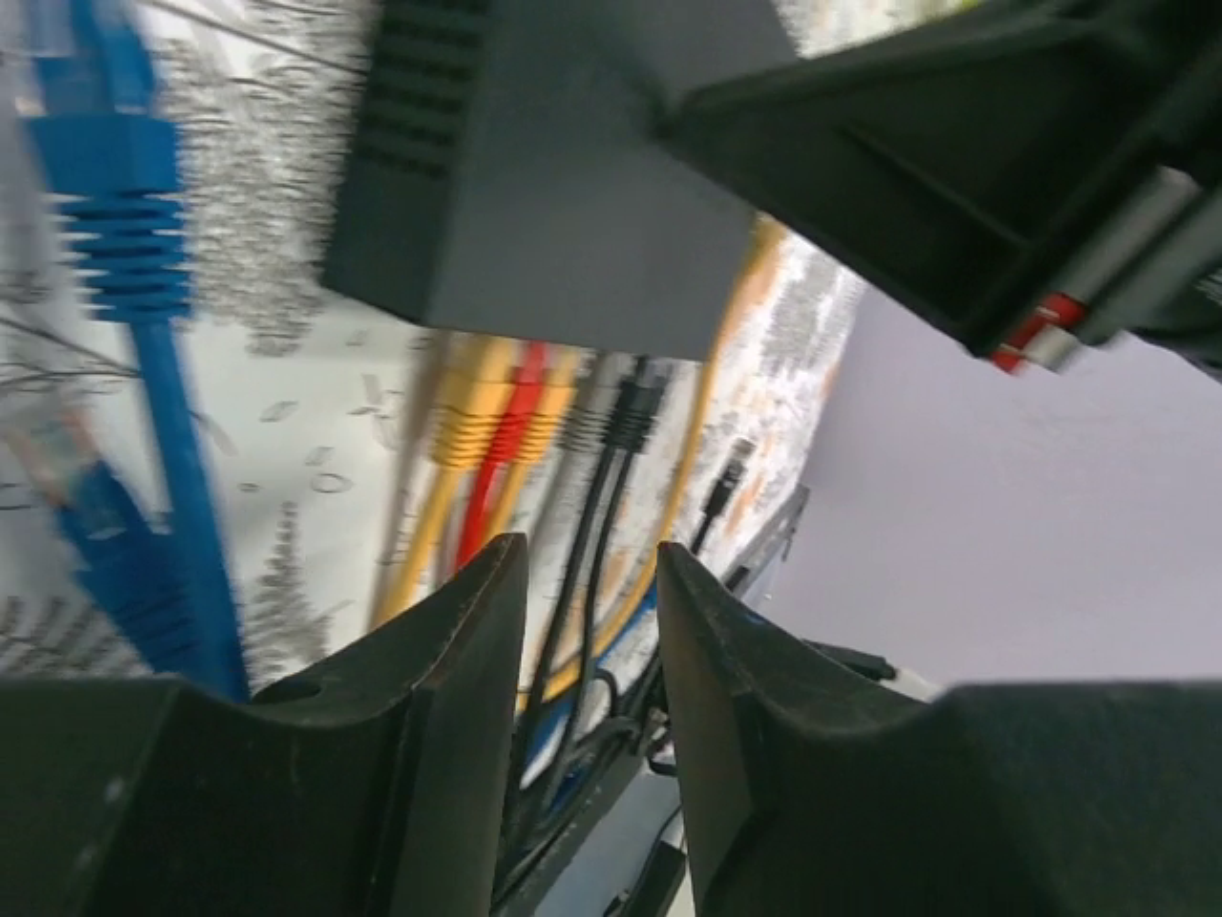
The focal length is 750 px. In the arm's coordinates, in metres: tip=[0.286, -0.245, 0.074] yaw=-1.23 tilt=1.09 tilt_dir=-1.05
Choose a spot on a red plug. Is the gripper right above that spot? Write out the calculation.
Red plug: at (512, 411)
Going straight down, the gripper lands at: (386, 474)
Gap right in the picture ≈ 0.027 m
Gap up in the picture ≈ 0.005 m
Picture right, in the arm's axes = (cos(yaw), sin(yaw)) = (cos(-1.23), sin(-1.23)) = (0.334, -0.942)
Picture up, in the arm's axes = (-sin(yaw), cos(yaw)) = (0.942, 0.334)
Move = gap right × picture right + gap up × picture up = 0.027 × (0.334, -0.942) + 0.005 × (0.942, 0.334) = (0.014, -0.024) m
New position = tip + move = (0.286, -0.245) + (0.014, -0.024) = (0.300, -0.269) m
Length of the move = √(0.014² + (-0.024)²) = 0.028 m
Lined up (within 0.02 m)? 0.028 ≥ 0.02, so no
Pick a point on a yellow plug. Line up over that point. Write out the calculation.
Yellow plug: at (468, 430)
Going straight down, the gripper lands at: (386, 474)
Gap right in the picture ≈ 0.011 m
Gap up in the picture ≈ 0.011 m
Picture right, in the arm's axes = (cos(yaw), sin(yaw)) = (cos(-1.23), sin(-1.23)) = (0.334, -0.942)
Picture up, in the arm's axes = (-sin(yaw), cos(yaw)) = (0.942, 0.334)
Move = gap right × picture right + gap up × picture up = 0.011 × (0.334, -0.942) + 0.011 × (0.942, 0.334) = (0.014, -0.007) m
New position = tip + move = (0.286, -0.245) + (0.014, -0.007) = (0.300, -0.252) m
Length of the move = √(0.014² + (-0.007)²) = 0.016 m
Lined up to begin with (within 0.02 m)? 0.016 < 0.02, so yes
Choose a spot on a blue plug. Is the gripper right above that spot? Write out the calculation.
Blue plug: at (115, 211)
Going straight down, the gripper lands at: (386, 474)
Gap right in the picture ≈ -0.040 m
Gap up in the picture ≈ 0.077 m
Picture right, in the arm's axes = (cos(yaw), sin(yaw)) = (cos(-1.23), sin(-1.23)) = (0.334, -0.942)
Picture up, in the arm's axes = (-sin(yaw), cos(yaw)) = (0.942, 0.334)
Move = gap right × picture right + gap up × picture up = -0.040 × (0.334, -0.942) + 0.077 × (0.942, 0.334) = (0.059, 0.063) m
New position = tip + move = (0.286, -0.245) + (0.059, 0.063) = (0.345, -0.182) m
Length of the move = √(0.059² + 0.063²) = 0.086 m
Lined up (within 0.02 m)? 0.086 ≥ 0.02, so no
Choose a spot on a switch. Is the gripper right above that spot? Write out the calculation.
Switch: at (554, 172)
Going straight down, the gripper lands at: (386, 474)
Gap right in the picture ≈ 0.031 m
Gap up in the picture ≈ 0.062 m
Picture right, in the arm's axes = (cos(yaw), sin(yaw)) = (cos(-1.23), sin(-1.23)) = (0.334, -0.942)
Picture up, in the arm's axes = (-sin(yaw), cos(yaw)) = (0.942, 0.334)
Move = gap right × picture right + gap up × picture up = 0.031 × (0.334, -0.942) + 0.062 × (0.942, 0.334) = (0.069, -0.008) m
New position = tip + move = (0.286, -0.245) + (0.069, -0.008) = (0.355, -0.253) m
Length of the move = √(0.069² + (-0.008)²) = 0.069 m
Lined up (within 0.02 m)? 0.069 ≥ 0.02, so no
